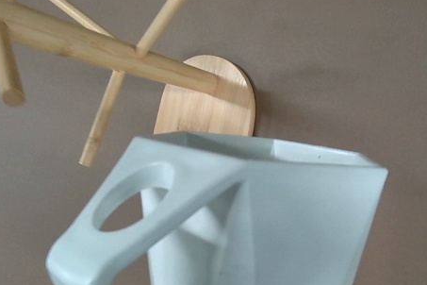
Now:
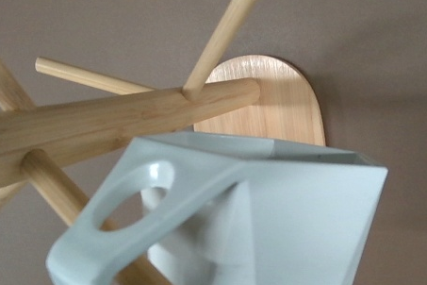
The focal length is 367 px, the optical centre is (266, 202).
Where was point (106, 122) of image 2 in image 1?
[61, 33]
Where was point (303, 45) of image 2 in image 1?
[258, 64]
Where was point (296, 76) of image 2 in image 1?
[244, 84]
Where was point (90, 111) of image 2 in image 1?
[52, 22]
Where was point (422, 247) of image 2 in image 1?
hidden
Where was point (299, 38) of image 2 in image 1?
[257, 58]
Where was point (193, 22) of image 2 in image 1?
[190, 20]
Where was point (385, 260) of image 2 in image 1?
hidden
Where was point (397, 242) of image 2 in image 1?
hidden
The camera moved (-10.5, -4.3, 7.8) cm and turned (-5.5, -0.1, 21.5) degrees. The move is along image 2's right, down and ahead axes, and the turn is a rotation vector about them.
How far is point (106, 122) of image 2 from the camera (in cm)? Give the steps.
Same point in image 1: (61, 33)
Lens distortion: small
Without the rotation = (61, 33) rotated by (5.5, 0.1, -21.5) degrees = (-2, 82)
Disparity in x = -2 - 106 = -108 px
Pixels from centre = -2 - 266 = -268 px
Depth = (focal length * move right - pixels from centre * move ahead) / disparity = (367 * (-10.5) - (-268) * 7.8) / (-108) = (-3853.5 - (-2090.4)) / (-108) = -1763.1 / (-108) = 16.3 cm
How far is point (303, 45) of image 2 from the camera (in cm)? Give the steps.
Same point in image 1: (258, 64)
Lens distortion: small
Without the rotation = (258, 64) rotated by (5.5, 0.1, -21.5) degrees = (200, 36)
Disparity in x = 200 - 303 = -103 px
Pixels from centre = 200 - 266 = -66 px
Depth = (focal length * move right - pixels from centre * move ahead) / disparity = (367 * (-10.5) - (-66) * 7.8) / (-103) = (-3853.5 - (-514.8)) / (-103) = -3338.7 / (-103) = 32.4 cm
